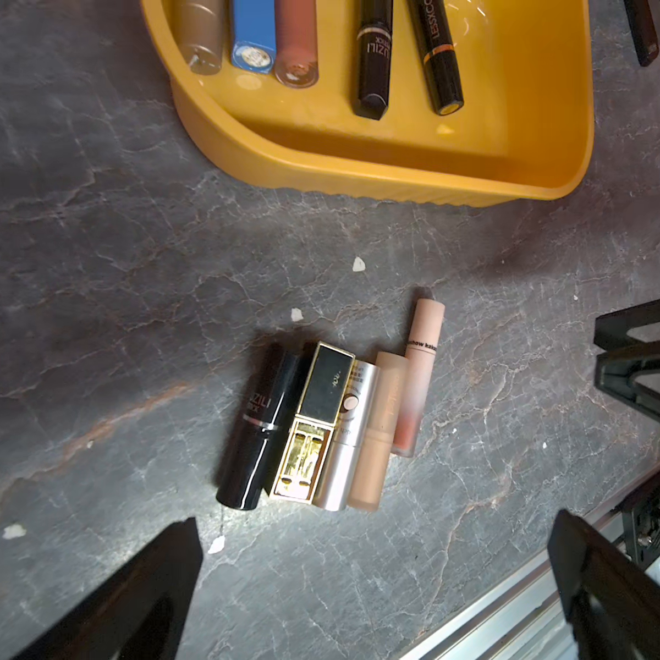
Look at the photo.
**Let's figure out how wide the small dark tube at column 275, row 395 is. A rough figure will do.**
24 millimeters

